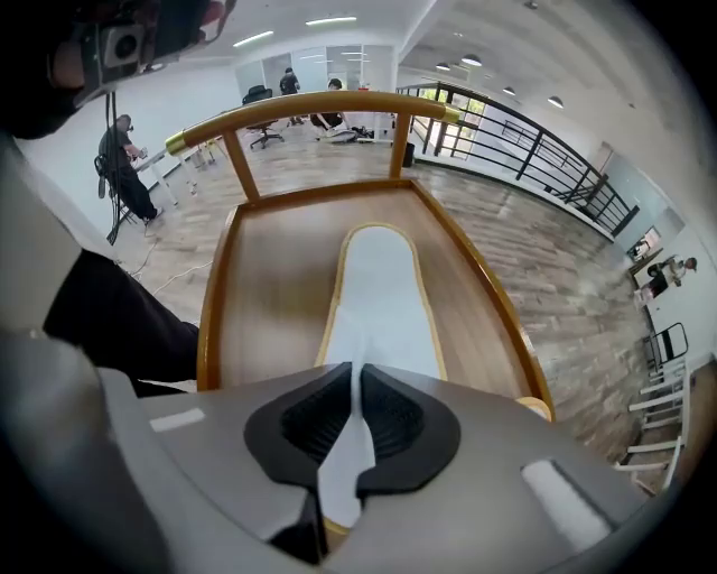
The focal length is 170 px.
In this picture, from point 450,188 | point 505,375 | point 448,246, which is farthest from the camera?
point 450,188

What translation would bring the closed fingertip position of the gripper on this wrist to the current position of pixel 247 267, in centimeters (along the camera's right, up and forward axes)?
(-11.7, 6.7, 6.0)

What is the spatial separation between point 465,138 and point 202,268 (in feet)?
10.271

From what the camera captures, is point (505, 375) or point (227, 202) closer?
point (505, 375)

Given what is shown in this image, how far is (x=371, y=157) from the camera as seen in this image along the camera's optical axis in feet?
6.184

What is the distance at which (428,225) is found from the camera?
0.203m

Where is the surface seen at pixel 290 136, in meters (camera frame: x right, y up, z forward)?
(-1.295, 2.714, 2.474)

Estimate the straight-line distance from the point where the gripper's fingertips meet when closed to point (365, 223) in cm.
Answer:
15.4

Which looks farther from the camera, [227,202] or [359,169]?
[359,169]

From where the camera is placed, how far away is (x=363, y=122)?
2506 mm

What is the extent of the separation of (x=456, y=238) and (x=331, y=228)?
0.152 meters

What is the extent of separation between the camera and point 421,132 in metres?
2.047

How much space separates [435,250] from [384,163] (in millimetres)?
2145

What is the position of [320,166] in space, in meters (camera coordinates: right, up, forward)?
(-0.448, 1.326, 1.725)

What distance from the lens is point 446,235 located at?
0.640 feet

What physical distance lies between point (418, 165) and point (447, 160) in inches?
17.76

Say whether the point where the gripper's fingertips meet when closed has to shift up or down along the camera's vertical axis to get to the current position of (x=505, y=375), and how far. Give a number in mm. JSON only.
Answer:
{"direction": "down", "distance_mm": 32}

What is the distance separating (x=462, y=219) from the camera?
1272 mm

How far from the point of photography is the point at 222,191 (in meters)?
1.482

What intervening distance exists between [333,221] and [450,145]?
2.725 metres

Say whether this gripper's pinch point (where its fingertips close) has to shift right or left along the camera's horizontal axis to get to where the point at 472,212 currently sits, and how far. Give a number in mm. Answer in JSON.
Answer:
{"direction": "right", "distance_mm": 1055}

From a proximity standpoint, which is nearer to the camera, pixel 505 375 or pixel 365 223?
pixel 505 375

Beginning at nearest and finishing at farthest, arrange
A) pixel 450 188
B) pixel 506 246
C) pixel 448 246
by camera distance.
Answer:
pixel 448 246
pixel 506 246
pixel 450 188

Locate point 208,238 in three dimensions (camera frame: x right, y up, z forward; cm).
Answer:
(-124.4, 34.7, 110.0)

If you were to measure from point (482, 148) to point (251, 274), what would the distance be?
3.026 meters

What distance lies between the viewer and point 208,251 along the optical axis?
1028 mm

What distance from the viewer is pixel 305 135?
2465 mm
